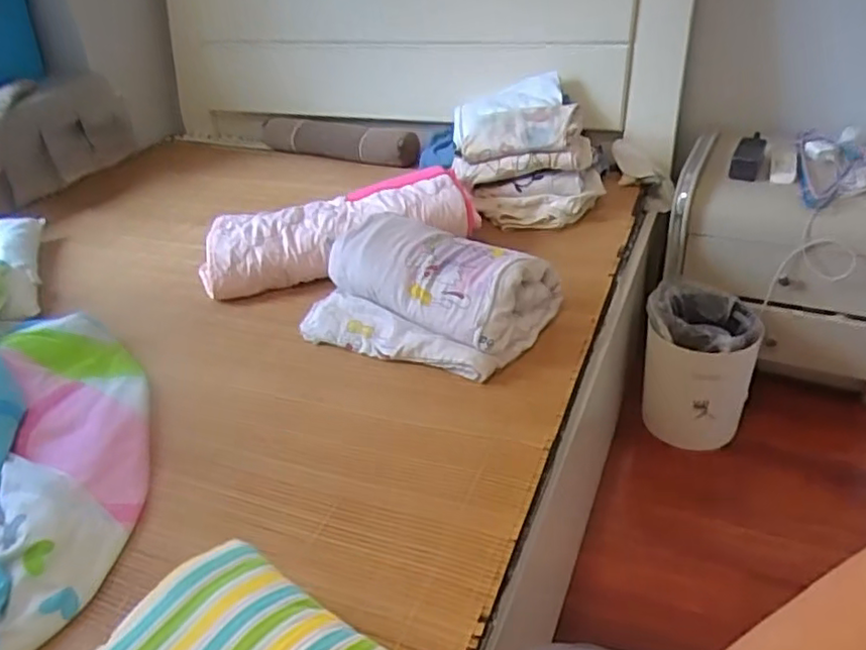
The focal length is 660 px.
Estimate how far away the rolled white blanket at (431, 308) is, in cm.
107.2
